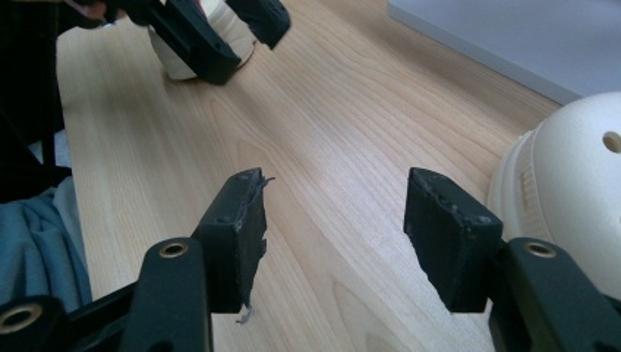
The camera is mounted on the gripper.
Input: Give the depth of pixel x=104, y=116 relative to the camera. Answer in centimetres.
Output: About 28.9 centimetres from the camera.
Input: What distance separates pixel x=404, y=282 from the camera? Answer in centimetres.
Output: Somewhere near 16.6 centimetres.
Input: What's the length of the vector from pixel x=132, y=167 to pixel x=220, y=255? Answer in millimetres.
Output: roughly 215 millimetres
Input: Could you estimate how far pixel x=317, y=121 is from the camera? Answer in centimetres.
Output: Depth: 23.9 centimetres.
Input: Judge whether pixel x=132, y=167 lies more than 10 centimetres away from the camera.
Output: Yes
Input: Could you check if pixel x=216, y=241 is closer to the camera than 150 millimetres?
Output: Yes
